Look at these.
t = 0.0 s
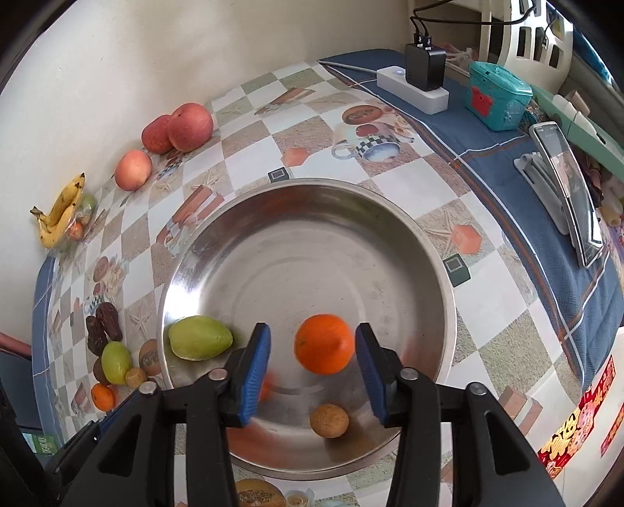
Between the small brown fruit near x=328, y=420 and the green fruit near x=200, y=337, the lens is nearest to the small brown fruit.
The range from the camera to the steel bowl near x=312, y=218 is 8.0 inches.
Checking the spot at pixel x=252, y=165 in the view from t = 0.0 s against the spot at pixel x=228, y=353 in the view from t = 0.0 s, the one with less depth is the spot at pixel x=228, y=353 in the view from t = 0.0 s.
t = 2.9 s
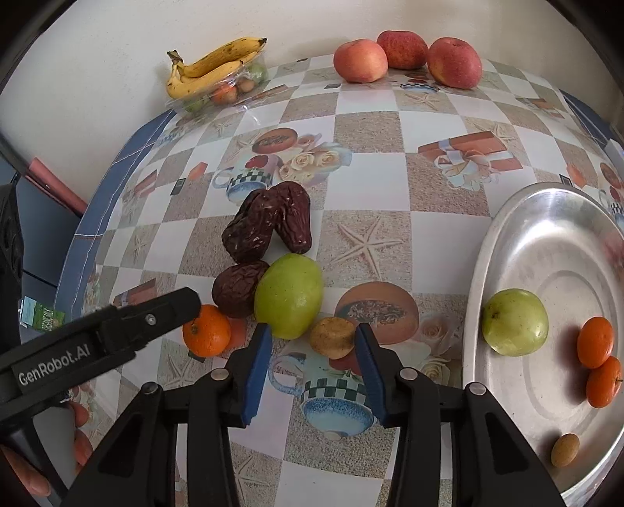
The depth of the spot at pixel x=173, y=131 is 13.5 inches.
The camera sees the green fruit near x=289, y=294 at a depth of 4.8 inches.
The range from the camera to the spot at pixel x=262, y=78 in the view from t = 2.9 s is 12.2 inches.
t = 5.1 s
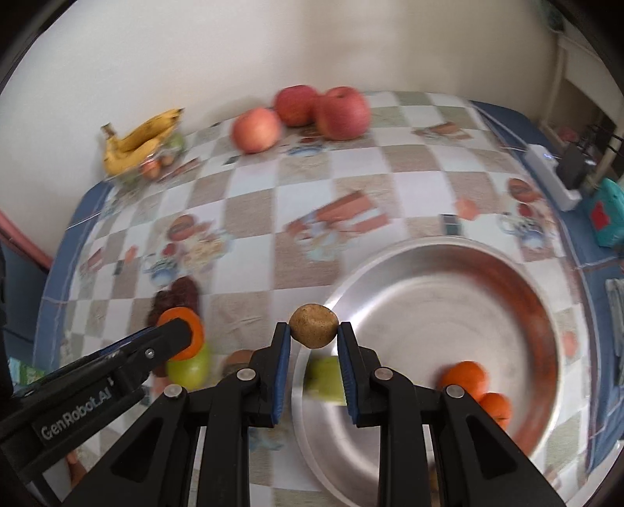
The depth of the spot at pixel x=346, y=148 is 10.8 inches.
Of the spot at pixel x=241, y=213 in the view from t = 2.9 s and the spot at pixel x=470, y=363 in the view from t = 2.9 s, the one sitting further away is the spot at pixel x=241, y=213 in the view from t = 2.9 s.
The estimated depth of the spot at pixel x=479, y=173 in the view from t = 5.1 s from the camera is 8.5 inches.
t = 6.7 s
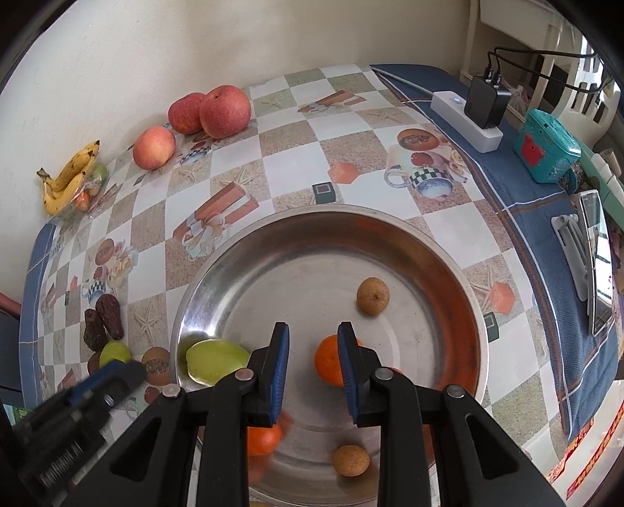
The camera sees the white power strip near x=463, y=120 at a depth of 8.5 inches.
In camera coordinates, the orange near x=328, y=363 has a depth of 5.5 inches.
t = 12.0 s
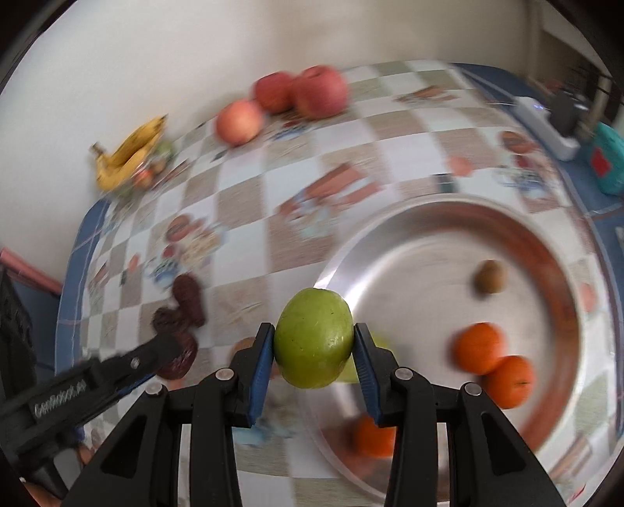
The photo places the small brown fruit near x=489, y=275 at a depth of 5.4 inches.
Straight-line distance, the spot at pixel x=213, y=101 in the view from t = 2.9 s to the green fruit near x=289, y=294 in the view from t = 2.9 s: 15.2 inches.
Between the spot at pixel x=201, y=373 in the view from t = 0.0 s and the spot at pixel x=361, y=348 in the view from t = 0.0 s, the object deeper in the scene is the spot at pixel x=201, y=373 in the view from t = 0.0 s.
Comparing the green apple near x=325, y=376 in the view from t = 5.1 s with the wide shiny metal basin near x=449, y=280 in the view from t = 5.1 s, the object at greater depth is the wide shiny metal basin.
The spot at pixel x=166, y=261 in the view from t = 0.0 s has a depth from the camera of 9.2 inches.
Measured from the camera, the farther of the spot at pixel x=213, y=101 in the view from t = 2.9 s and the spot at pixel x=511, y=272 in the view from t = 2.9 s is the spot at pixel x=213, y=101 in the view from t = 2.9 s.
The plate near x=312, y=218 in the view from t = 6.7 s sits 7.1 inches from the camera.
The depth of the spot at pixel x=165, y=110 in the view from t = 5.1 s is 13.5 inches.
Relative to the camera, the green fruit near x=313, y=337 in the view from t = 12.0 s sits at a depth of 3.9 inches.
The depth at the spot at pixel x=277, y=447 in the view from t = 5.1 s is 5.9 inches.
